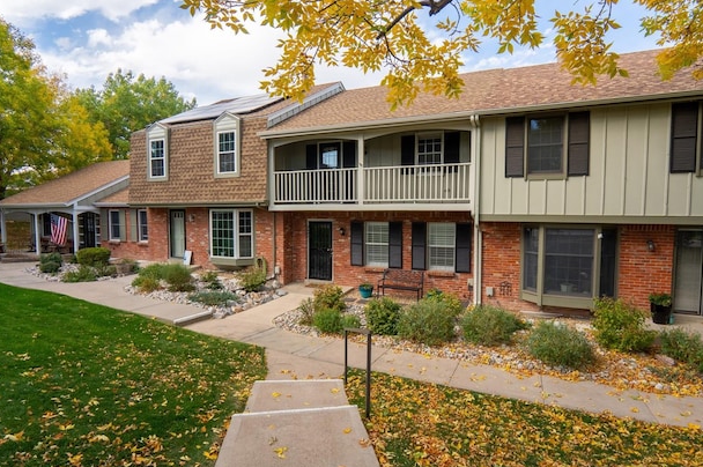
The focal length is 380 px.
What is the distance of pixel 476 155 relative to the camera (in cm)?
928

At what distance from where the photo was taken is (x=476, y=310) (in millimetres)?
7291

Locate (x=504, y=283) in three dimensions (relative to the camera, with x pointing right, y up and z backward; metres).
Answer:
(3.91, -1.28, -9.56)

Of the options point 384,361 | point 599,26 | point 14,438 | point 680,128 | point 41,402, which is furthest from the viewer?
point 680,128

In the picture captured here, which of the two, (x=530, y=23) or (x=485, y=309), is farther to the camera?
(x=485, y=309)

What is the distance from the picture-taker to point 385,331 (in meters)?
7.57

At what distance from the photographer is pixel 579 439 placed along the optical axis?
3.88m

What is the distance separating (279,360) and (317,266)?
657 cm

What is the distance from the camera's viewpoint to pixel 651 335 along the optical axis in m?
6.31

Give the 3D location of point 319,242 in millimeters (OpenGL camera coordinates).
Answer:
(-1063, -296, -12731)

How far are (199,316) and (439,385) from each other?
5758 mm

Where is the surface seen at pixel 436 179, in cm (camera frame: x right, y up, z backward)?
(225, 142, -996)

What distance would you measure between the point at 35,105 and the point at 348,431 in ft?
87.3

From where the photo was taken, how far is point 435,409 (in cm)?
454

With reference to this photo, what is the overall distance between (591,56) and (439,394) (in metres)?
4.91

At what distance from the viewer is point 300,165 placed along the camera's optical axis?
13156mm

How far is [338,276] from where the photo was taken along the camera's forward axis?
12197mm

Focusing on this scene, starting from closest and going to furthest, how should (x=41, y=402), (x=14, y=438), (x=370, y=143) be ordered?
(x=14, y=438), (x=41, y=402), (x=370, y=143)

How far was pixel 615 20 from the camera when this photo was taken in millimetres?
4990

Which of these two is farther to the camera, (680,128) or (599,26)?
(680,128)

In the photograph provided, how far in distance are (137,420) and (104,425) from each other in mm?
286

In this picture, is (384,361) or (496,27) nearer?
(496,27)

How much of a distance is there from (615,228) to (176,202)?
1348cm
